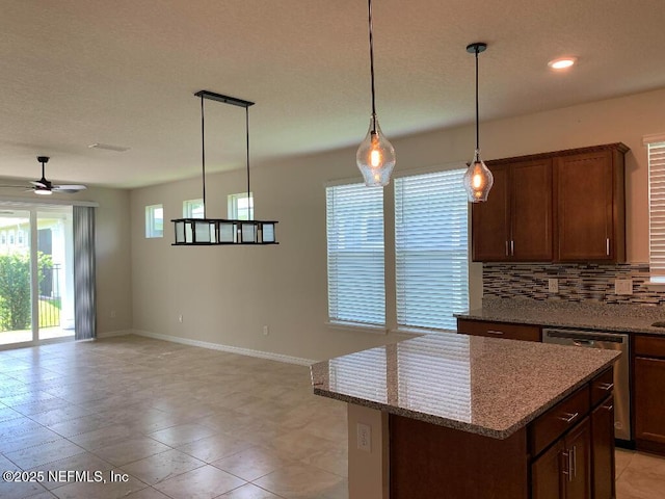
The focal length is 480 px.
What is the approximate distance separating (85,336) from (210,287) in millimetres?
2764

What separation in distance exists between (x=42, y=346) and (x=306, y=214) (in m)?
5.25

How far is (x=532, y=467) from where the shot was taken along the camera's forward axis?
1743 millimetres

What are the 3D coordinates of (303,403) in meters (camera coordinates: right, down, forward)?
(-0.28, 1.51, 4.69)

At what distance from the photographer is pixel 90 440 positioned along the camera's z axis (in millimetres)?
3881

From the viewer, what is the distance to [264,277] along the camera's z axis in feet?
22.1

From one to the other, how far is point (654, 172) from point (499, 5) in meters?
2.27

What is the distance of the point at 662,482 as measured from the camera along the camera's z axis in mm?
2975

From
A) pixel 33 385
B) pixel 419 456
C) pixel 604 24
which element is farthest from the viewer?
pixel 33 385

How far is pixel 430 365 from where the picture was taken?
7.71 ft

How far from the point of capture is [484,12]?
245cm

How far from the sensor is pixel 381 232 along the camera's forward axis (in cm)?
546

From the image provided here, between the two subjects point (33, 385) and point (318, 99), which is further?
point (33, 385)

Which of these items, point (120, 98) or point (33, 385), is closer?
point (120, 98)

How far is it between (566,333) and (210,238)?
8.92 feet

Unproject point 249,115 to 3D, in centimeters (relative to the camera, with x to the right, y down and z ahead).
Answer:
(-73, -118, 422)

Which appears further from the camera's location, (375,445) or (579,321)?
(579,321)

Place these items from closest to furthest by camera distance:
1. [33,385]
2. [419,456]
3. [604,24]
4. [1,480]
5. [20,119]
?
[419,456] → [604,24] → [1,480] → [20,119] → [33,385]

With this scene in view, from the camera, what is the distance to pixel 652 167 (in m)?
3.76

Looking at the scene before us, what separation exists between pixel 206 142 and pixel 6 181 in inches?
173

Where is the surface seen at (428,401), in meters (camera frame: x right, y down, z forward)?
(0.36, 0.57, 1.78)

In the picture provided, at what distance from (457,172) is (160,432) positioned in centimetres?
365

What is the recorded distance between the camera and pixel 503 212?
4.14 m
